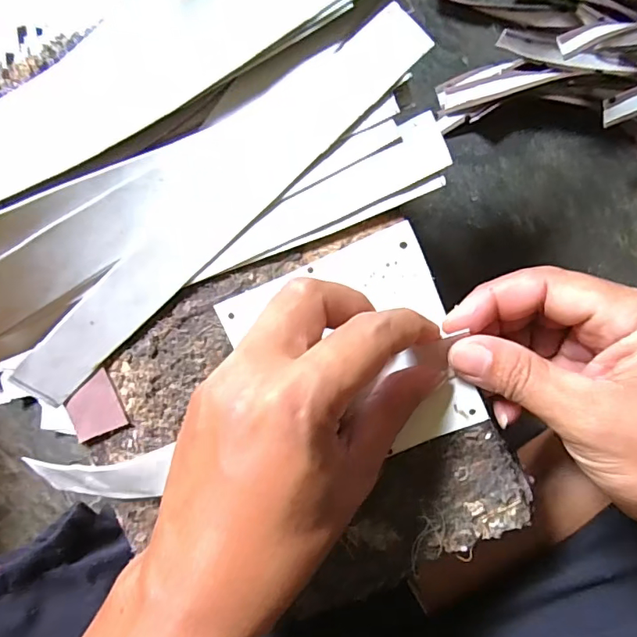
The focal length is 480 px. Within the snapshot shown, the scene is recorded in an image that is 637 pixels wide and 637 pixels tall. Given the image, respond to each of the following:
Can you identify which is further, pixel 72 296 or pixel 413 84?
pixel 413 84

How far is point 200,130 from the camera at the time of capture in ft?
0.738

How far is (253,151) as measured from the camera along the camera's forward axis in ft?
0.739

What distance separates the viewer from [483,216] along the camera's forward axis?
15.64 inches

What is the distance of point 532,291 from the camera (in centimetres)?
20.4

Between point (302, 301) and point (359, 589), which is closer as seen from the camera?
point (302, 301)

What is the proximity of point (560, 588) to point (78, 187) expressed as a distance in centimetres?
34.5

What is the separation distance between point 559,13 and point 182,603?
18.16 inches

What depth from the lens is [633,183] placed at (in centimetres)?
38.6

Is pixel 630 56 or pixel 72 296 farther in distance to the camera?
pixel 630 56

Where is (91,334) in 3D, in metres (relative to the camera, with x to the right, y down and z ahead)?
(-0.109, 0.008, 0.236)

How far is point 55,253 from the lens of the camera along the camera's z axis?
220 millimetres

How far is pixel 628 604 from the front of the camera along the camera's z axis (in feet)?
0.870

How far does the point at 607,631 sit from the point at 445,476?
154mm

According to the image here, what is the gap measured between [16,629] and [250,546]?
233 millimetres

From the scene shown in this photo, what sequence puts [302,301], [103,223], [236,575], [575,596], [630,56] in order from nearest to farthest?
[236,575] → [302,301] → [103,223] → [575,596] → [630,56]

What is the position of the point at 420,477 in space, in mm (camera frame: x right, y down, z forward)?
(51, 79, 234)

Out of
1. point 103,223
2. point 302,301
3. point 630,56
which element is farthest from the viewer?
point 630,56

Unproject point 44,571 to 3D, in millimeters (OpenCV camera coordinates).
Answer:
(-175, 163, 307)

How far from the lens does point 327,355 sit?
0.168 metres

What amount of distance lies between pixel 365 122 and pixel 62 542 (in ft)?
1.056

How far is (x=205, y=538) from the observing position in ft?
0.536

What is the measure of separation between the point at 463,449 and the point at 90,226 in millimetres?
201
